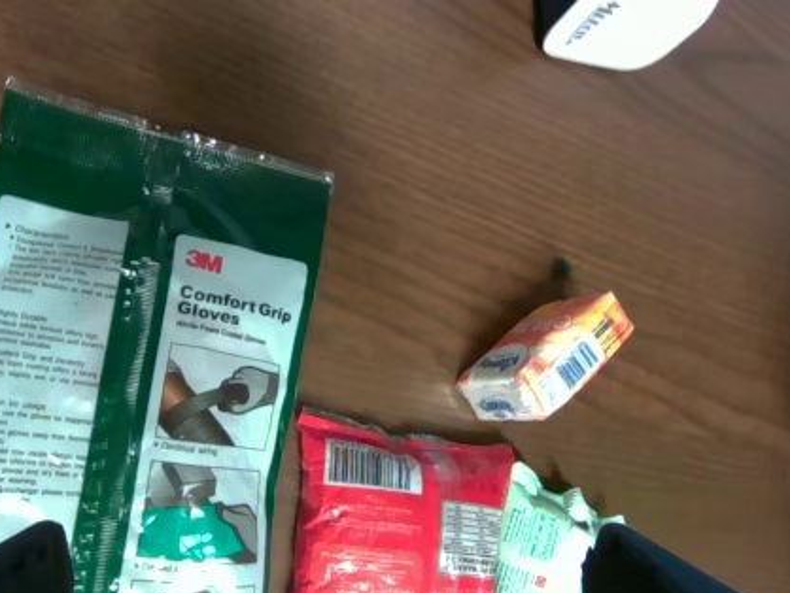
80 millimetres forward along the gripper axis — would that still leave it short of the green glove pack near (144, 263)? yep
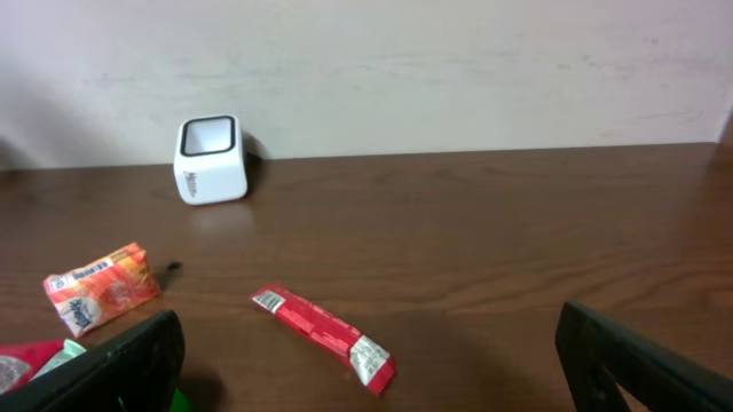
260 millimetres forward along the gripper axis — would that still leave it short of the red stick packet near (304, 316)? nope
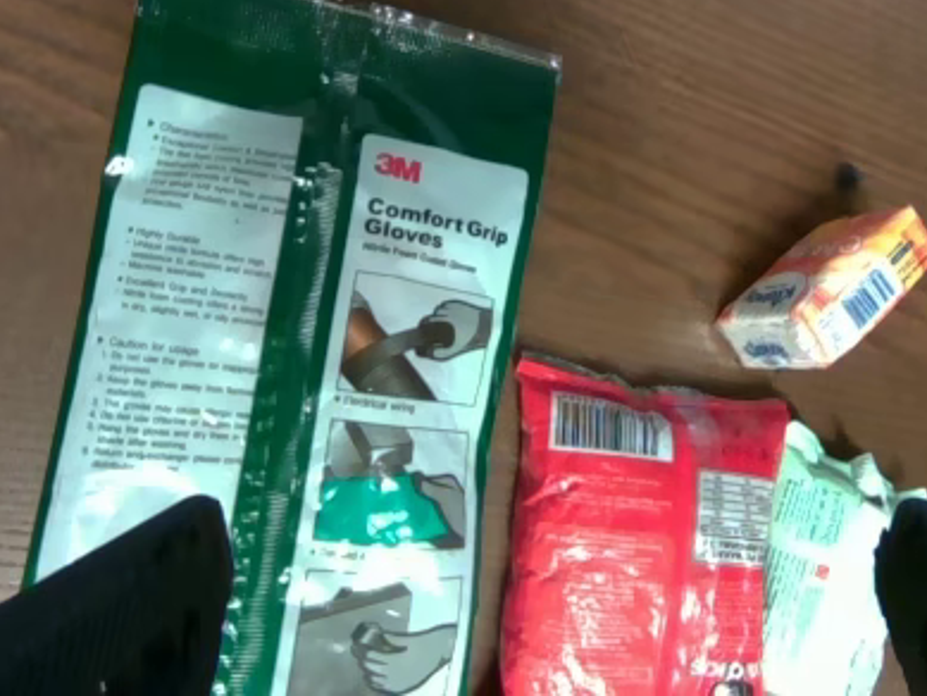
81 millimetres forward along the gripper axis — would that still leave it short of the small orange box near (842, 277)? yep
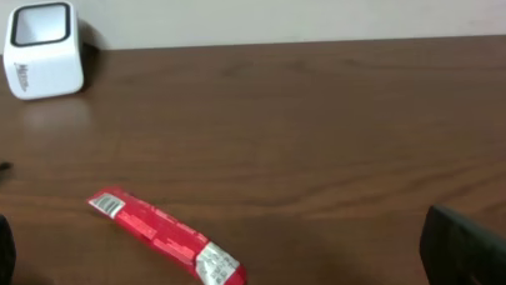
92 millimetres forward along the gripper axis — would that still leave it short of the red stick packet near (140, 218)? yep
